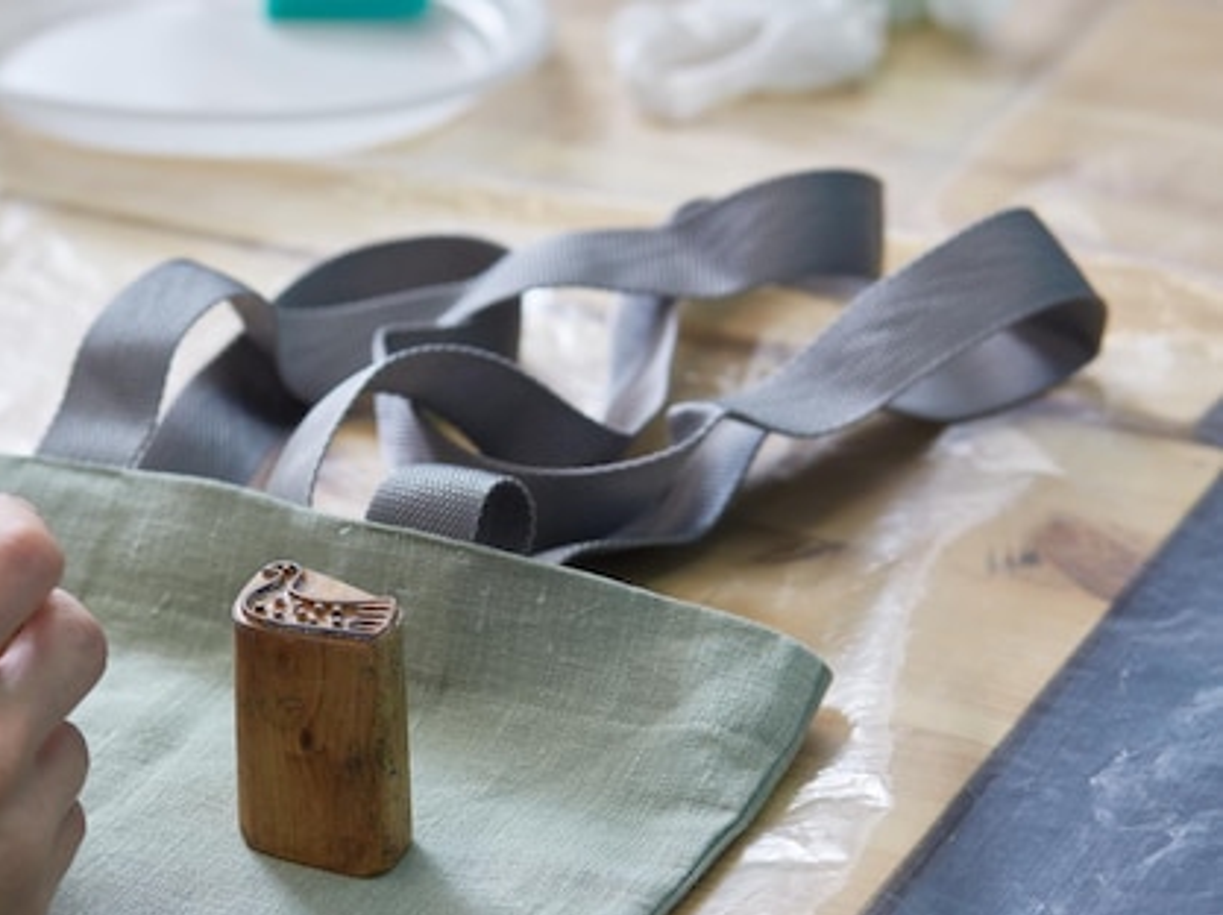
Question: So how far away from us is the standing wooden stamp block located at (321, 722) in this picture?
Options: 22 inches | 37 inches
Answer: 37 inches

Question: Checking: how far is the coiled gray ribbon located at (535, 435) from the standing wooden stamp block located at (321, 722)?
Options: 4 inches | 9 inches
Answer: 9 inches

Question: Depth of the coiled gray ribbon located at (535, 435) from the viewer?
Options: 99 inches | 45 inches
Answer: 45 inches

Question: Guess how far pixel (834, 280) is from the lens.
Options: 23 inches | 50 inches | 107 inches
Answer: 50 inches

Question: Could you work out the distance between pixel (596, 629) and pixel (834, 280)?
Options: 4 inches | 7 inches | 11 inches
Answer: 11 inches

Question: What is the distance between the camera and pixel (755, 702)?
Options: 40 inches | 76 inches | 147 inches
Answer: 40 inches

Question: How far off is pixel (998, 347) from whoever took this picture?
Options: 29 inches | 76 inches | 47 inches
Answer: 47 inches

Question: Along the viewing direction, how far away is pixel (596, 629)?
Options: 40 inches | 9 inches | 19 inches | 87 inches
Answer: 40 inches

